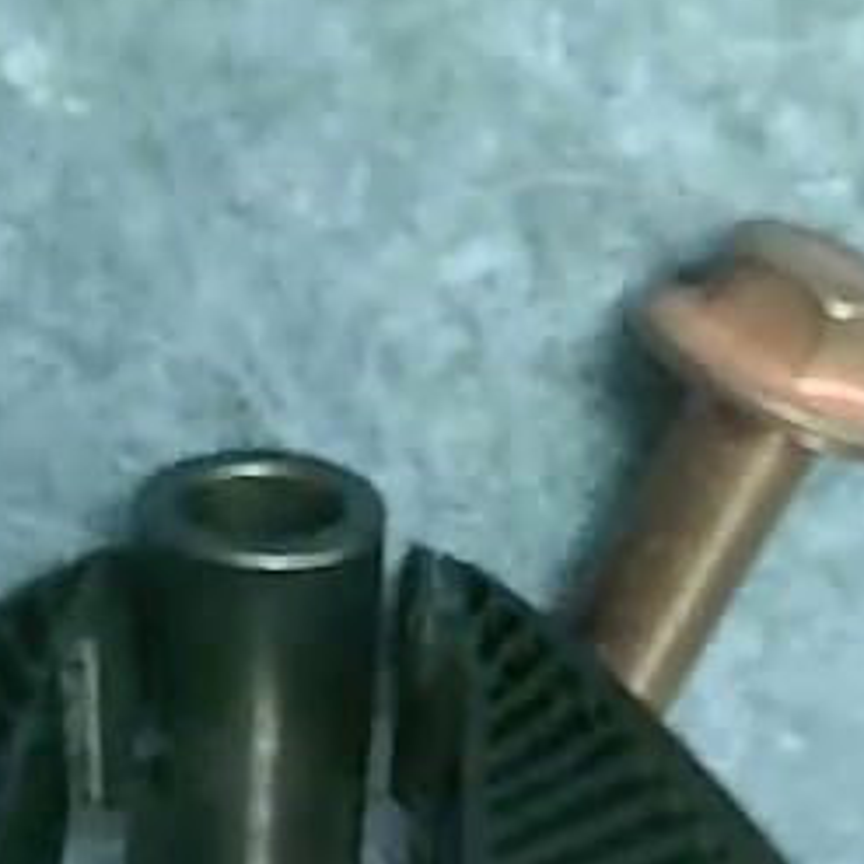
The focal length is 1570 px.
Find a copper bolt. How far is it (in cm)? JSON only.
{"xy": [729, 466], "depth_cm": 10.6}
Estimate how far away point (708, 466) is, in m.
0.107
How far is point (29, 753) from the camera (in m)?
0.098
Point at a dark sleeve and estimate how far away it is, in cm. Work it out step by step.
Location: (246, 725)
Opposite edges: (134, 711), (372, 711)
Apparent span = 372 - 134 = 238 px
True span ≈ 1.7 cm
Depth = focal length · true span / apparent span = 1570 · 1.7 / 238 = 11.2 cm
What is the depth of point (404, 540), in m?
0.120
